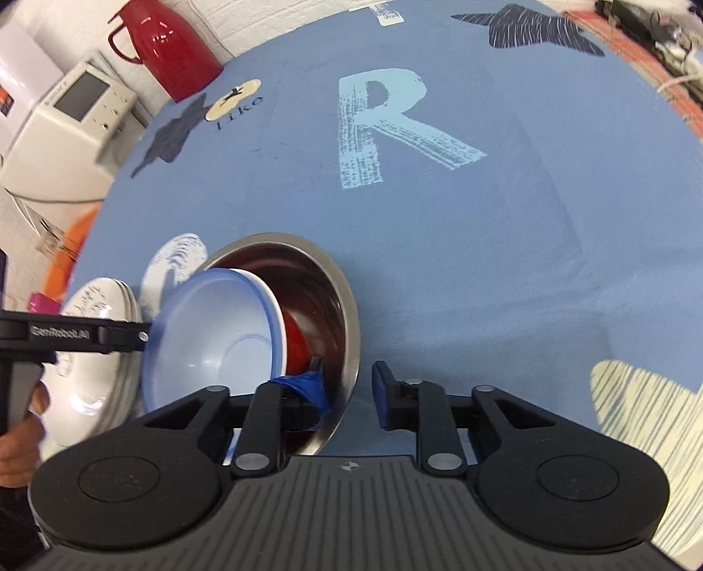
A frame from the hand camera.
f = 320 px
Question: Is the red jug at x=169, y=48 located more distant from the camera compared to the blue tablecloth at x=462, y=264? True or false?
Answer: True

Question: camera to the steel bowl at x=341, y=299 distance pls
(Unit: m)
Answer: That's 0.141 m.

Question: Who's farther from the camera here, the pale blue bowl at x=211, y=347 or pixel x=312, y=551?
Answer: The pale blue bowl at x=211, y=347 sits farther back.

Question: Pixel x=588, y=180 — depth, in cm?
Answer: Roughly 18.2 cm.

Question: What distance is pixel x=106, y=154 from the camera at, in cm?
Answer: 59.9 cm from the camera.

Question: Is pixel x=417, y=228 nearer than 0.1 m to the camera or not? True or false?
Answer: False

